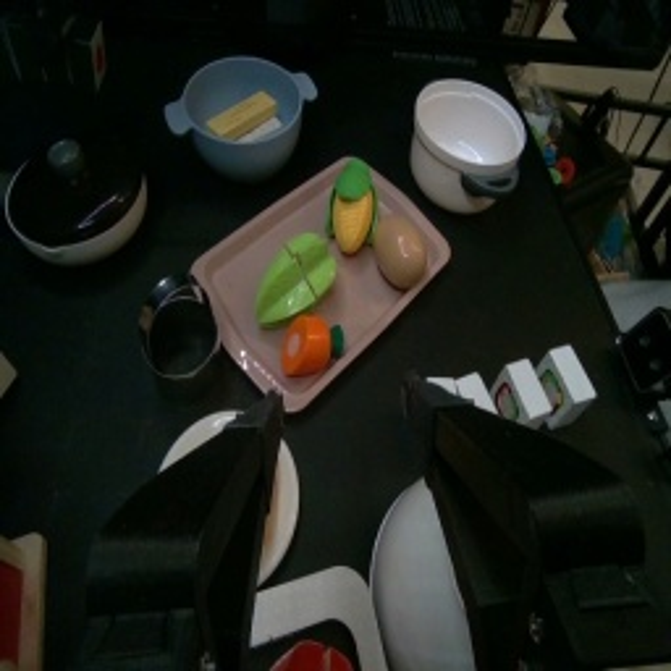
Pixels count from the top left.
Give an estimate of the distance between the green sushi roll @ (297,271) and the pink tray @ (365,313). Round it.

about 3 inches

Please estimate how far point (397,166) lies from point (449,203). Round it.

about 3 inches

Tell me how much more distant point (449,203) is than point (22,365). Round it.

about 5 inches

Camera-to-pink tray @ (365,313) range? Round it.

about 16 inches

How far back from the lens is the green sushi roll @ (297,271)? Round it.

about 15 inches

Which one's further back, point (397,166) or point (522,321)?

point (397,166)

